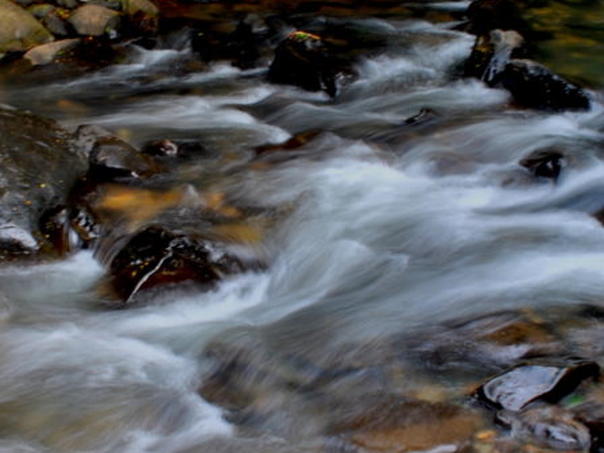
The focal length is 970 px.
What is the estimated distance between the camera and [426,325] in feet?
15.9

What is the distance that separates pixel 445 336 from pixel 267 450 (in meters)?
1.21

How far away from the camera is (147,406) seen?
4339mm

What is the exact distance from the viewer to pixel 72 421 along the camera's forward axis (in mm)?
4276

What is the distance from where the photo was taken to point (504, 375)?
4116 millimetres

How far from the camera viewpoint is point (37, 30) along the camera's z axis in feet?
28.4

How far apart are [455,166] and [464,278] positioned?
4.79 feet

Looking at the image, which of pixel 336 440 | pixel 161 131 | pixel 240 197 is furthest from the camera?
pixel 161 131

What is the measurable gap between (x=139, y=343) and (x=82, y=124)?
8.07ft

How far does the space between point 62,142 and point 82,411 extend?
223 cm

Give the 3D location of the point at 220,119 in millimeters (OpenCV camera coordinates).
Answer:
(-634, -830, 7471)

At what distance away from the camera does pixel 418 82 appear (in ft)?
26.8

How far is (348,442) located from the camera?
392cm

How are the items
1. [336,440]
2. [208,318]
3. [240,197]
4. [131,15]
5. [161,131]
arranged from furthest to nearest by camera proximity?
[131,15] > [161,131] > [240,197] > [208,318] > [336,440]

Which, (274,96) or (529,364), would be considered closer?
(529,364)

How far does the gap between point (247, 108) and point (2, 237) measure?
2.82 metres

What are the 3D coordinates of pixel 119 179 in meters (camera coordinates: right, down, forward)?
(-1.17, -0.30, 6.14)

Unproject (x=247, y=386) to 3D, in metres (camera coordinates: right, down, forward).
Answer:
(-0.25, 0.72, 4.44)

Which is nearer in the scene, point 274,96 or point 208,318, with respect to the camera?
point 208,318

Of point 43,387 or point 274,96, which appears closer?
point 43,387

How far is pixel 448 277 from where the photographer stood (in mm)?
5385

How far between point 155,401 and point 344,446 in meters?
0.96

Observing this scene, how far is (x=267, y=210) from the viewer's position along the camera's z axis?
6.00 m
